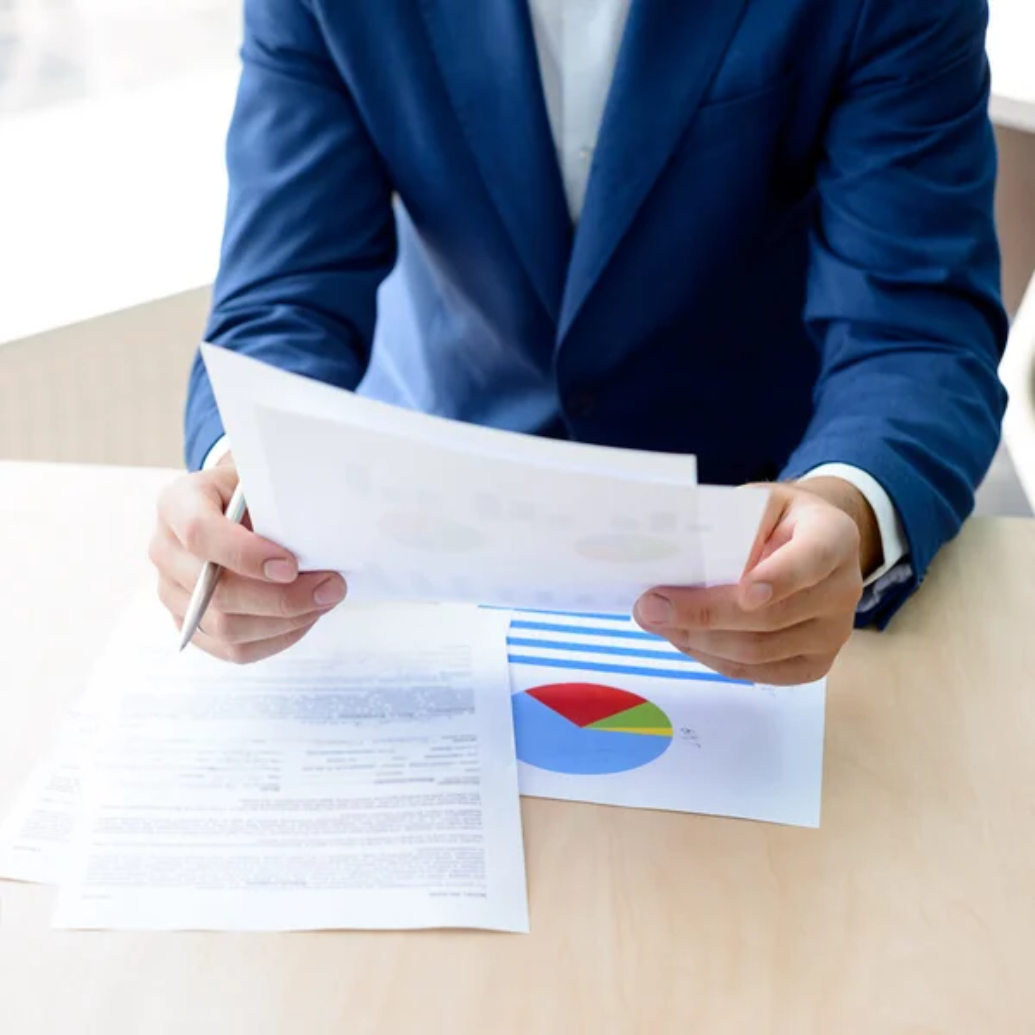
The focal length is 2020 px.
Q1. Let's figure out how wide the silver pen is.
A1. 0.4 inches

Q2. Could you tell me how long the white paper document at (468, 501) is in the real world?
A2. 10.5 inches

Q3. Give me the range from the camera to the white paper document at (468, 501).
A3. 40.7 inches

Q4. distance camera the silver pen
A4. 44.6 inches

